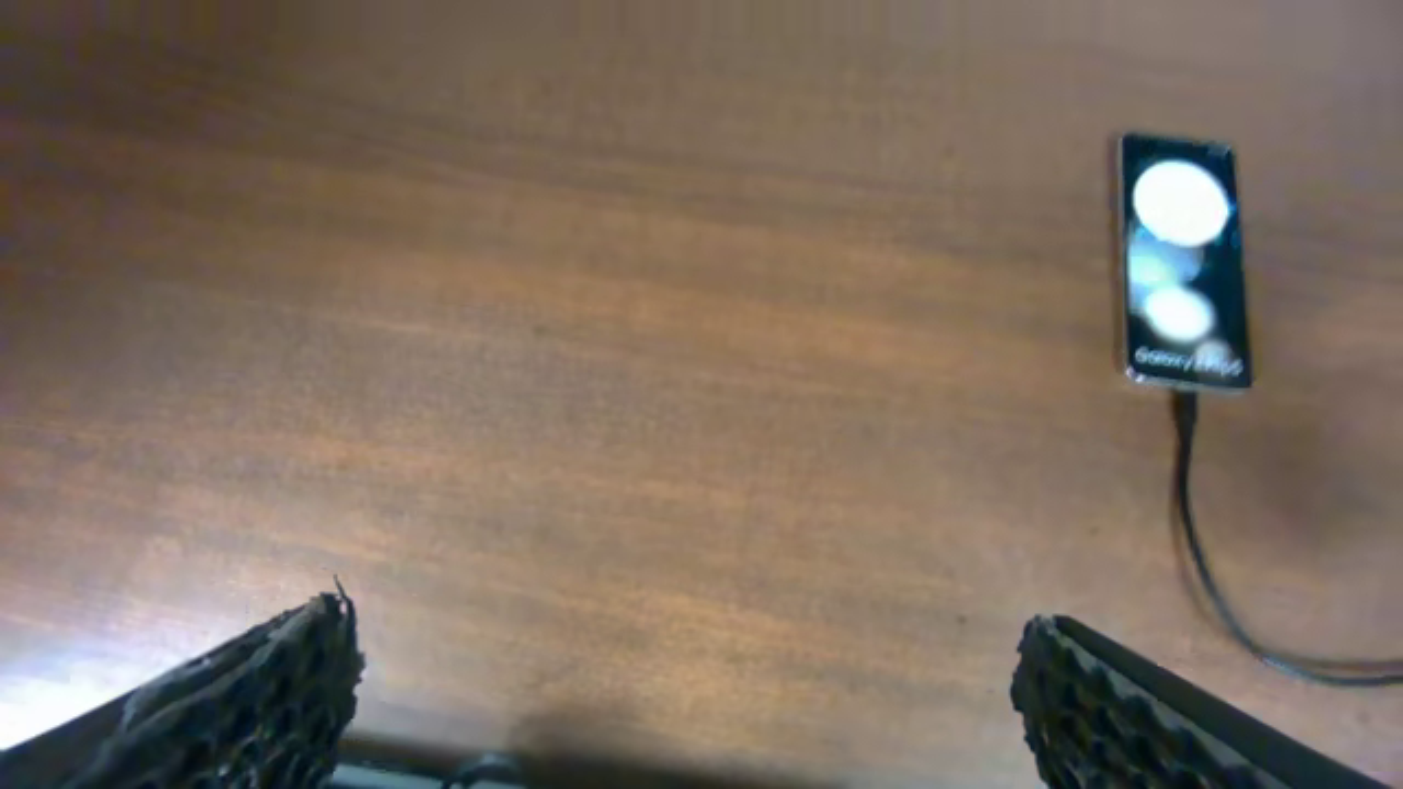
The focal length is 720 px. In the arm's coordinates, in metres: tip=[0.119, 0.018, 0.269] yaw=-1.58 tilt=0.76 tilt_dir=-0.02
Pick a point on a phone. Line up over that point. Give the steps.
Phone: pixel (1187, 349)
Going straight down, the gripper lands at: (694, 624)
Error right in the image ≈ 0.284 m
Error up in the image ≈ 0.153 m
Image right, in the arm's axes = (cos(yaw), sin(yaw)) = (cos(-1.58), sin(-1.58)) = (-0.009, -1.000)
Image up, in the arm's axes = (-sin(yaw), cos(yaw)) = (1.000, -0.009)
Move = error right × image right + error up × image up = 0.284 × (-0.009, -1.000) + 0.153 × (1.000, -0.009) = (0.150, -0.285) m
New position = tip + move = (0.119, 0.018) + (0.150, -0.285) = (0.269, -0.267) m
Distance to move = √(0.150² + (-0.285)²) = 0.322 m
Lined up to begin with (within 0.02 m)? 0.322 ≥ 0.02, so no
